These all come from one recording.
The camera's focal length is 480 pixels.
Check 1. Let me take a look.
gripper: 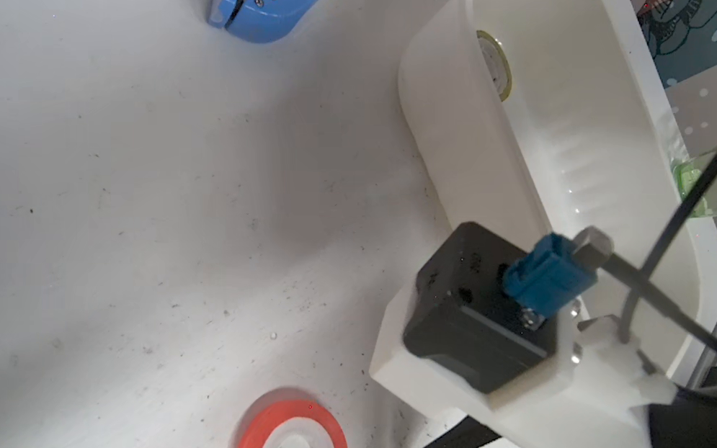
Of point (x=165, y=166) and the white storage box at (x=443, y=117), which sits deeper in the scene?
white storage box at (x=443, y=117)
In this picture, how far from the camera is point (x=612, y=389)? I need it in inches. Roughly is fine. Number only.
5
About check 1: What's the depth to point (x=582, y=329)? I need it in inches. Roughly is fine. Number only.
5
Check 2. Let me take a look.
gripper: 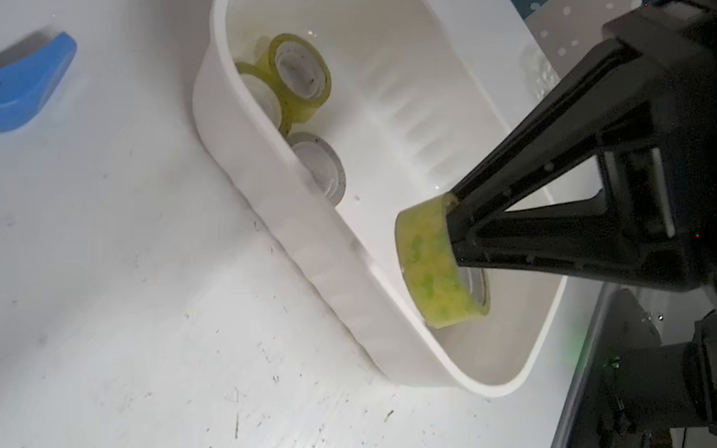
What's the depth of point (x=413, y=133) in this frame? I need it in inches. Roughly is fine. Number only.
14
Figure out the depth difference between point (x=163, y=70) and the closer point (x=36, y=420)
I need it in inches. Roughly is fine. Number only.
4
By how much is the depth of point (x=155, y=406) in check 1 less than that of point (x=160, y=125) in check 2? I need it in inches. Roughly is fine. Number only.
3
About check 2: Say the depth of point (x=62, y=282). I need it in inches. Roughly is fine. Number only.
8
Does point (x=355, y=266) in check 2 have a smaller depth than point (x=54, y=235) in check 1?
no
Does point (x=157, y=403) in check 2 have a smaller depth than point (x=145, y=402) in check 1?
no
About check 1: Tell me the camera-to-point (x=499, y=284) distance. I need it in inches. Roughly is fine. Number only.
5
